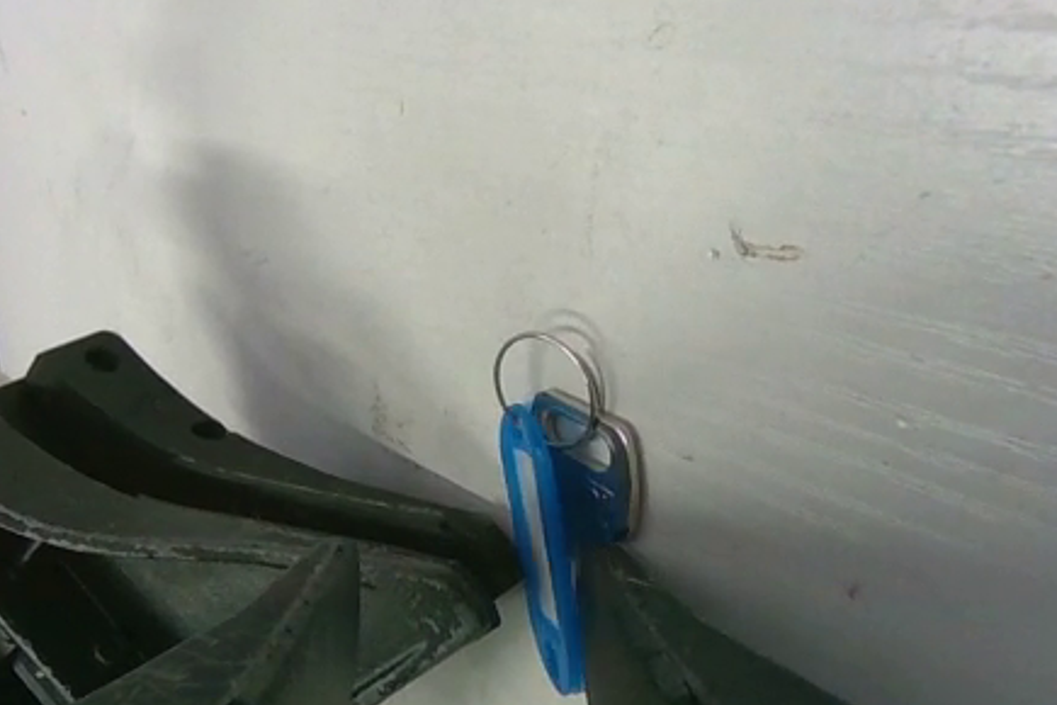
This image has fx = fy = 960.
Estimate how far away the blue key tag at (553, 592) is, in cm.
15.8
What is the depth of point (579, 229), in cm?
13.3
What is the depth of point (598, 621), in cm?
12.5
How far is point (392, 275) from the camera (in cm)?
17.8
